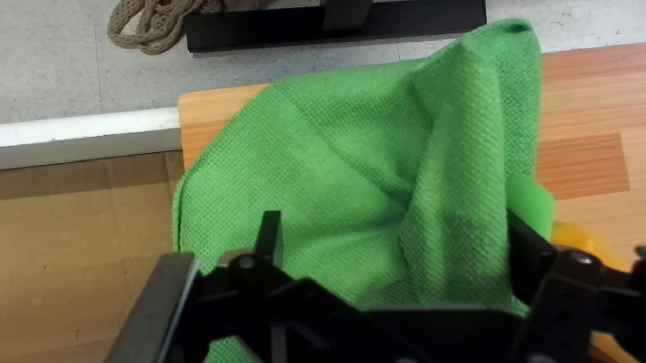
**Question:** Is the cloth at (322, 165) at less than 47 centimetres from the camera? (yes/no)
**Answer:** yes

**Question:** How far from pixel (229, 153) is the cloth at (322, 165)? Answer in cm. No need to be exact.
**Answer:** 5 centimetres

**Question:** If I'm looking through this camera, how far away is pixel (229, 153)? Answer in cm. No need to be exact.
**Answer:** 19 centimetres

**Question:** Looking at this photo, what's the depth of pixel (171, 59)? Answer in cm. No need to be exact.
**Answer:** 77 centimetres

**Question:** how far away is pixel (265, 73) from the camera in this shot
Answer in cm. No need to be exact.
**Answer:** 77 centimetres

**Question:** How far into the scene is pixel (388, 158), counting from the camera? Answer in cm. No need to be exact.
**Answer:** 19 centimetres

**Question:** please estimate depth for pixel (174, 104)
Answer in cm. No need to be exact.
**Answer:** 76 centimetres

